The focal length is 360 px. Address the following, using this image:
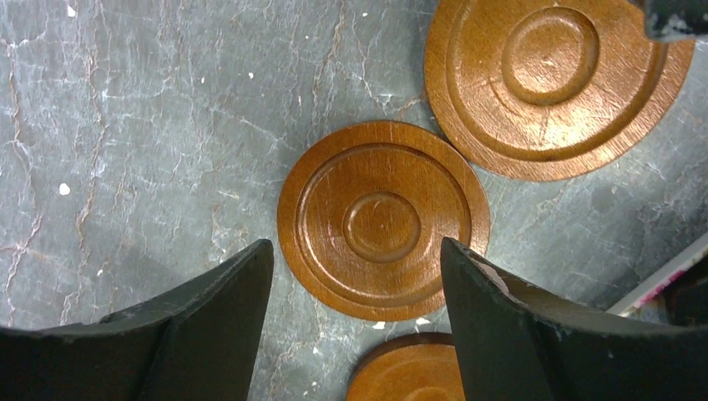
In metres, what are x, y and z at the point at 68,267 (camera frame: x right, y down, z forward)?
(-0.186, 0.042, 0.228)

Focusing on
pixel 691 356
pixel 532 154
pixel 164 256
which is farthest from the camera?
pixel 164 256

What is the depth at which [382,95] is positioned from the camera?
6.96 inches

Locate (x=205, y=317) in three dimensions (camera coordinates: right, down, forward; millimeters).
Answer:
(-36, 27, 83)

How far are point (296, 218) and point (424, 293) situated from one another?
0.080 m

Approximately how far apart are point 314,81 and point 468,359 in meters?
0.139

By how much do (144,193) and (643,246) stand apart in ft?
0.895

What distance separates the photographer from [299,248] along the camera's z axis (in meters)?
0.194

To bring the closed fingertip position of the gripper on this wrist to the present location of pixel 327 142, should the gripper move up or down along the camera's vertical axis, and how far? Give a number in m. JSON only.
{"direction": "up", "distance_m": 0.047}

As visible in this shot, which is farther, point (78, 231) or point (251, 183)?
point (78, 231)

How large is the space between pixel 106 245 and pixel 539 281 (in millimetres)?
256

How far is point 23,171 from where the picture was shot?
8.31 inches

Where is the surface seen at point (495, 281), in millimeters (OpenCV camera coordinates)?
(36, 21, 97)

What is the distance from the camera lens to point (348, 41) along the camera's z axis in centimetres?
17.1

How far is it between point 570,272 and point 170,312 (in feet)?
0.635

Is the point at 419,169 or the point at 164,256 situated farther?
the point at 164,256

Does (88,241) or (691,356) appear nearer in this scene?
(691,356)

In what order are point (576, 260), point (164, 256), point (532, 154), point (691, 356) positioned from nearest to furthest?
point (691, 356) < point (532, 154) < point (576, 260) < point (164, 256)

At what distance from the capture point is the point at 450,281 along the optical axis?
131 mm

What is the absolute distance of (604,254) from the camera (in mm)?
188

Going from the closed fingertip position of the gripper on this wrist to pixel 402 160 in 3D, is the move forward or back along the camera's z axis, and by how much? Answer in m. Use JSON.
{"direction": "forward", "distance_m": 0.027}

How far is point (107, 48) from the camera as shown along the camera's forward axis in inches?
7.25

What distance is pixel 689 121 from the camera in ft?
0.542

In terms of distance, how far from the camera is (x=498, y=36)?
157 millimetres

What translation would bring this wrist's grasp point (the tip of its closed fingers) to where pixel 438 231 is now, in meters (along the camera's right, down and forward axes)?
(0.042, -0.003, 0.035)

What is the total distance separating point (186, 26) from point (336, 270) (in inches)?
5.71

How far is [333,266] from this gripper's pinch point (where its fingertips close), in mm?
52
